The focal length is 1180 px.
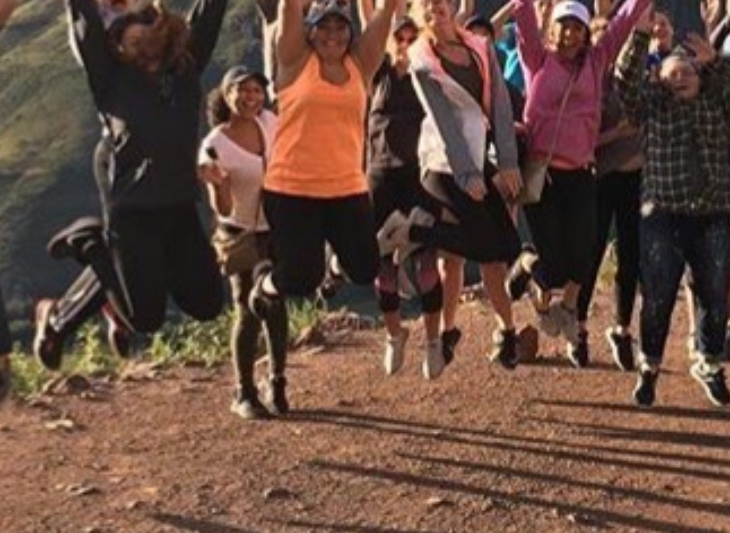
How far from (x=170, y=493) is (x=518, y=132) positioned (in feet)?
11.4

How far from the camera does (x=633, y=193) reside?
8994 millimetres

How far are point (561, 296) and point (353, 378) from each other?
1.92 m

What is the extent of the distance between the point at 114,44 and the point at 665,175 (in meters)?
3.76

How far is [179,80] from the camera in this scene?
7.47 metres

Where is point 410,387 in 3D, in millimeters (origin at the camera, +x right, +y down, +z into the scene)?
(381, 973, 9652)

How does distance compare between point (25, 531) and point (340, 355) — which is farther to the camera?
point (340, 355)

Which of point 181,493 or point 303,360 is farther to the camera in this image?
point 303,360

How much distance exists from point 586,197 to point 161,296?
122 inches

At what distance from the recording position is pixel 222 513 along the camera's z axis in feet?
22.8

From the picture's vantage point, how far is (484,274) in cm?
921

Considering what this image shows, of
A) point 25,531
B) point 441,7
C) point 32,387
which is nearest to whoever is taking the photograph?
point 25,531

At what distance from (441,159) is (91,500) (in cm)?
313

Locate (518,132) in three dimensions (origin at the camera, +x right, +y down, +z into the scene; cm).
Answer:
(113, -99, 853)

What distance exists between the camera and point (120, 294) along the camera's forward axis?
7.83 meters

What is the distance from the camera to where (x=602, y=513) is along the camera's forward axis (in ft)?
22.9

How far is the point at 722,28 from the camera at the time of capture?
9.65 metres

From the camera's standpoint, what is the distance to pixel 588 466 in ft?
25.4

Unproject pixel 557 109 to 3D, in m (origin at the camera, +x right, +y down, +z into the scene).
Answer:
(1.38, -1.13, 8.32)

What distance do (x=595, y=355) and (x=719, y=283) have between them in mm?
2527

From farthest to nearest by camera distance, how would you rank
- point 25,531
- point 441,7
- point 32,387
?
point 32,387, point 441,7, point 25,531

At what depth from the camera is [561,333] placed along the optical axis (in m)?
9.22
